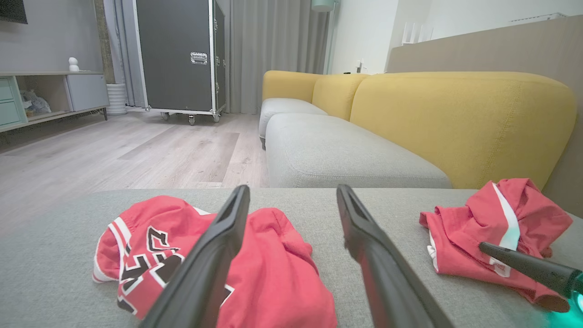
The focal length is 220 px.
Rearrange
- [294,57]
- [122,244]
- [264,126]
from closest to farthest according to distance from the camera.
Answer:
[122,244], [264,126], [294,57]

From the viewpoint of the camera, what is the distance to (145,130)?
2.078 meters

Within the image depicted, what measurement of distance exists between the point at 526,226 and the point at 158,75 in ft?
8.997

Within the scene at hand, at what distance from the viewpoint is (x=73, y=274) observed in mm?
215

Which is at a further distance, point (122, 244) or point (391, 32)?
point (391, 32)

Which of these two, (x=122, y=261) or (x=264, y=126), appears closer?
(x=122, y=261)

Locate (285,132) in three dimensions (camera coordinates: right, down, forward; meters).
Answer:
(-0.030, -0.192, 1.023)

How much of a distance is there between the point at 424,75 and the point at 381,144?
0.411 metres

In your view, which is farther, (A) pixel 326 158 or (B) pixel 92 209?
(A) pixel 326 158

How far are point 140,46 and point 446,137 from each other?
102.58 inches

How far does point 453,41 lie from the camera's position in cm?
113.9

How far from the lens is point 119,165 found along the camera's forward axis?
133.1 cm

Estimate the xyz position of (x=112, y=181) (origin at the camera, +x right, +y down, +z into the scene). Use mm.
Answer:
(-950, 36, 1149)

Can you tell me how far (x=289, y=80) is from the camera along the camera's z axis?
8.648 feet

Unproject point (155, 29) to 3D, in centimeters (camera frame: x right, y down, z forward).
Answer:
(-128.5, -136.5, 202.9)

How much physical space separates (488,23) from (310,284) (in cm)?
174.9

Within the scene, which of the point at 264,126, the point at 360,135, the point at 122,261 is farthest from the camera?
the point at 264,126

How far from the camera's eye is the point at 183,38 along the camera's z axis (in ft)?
6.874

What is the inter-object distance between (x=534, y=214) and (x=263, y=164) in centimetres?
138.7

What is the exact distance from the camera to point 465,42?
1.074 m

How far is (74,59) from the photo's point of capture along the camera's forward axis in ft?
6.604

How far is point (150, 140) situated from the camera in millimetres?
1833

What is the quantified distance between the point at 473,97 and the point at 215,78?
89.69 inches
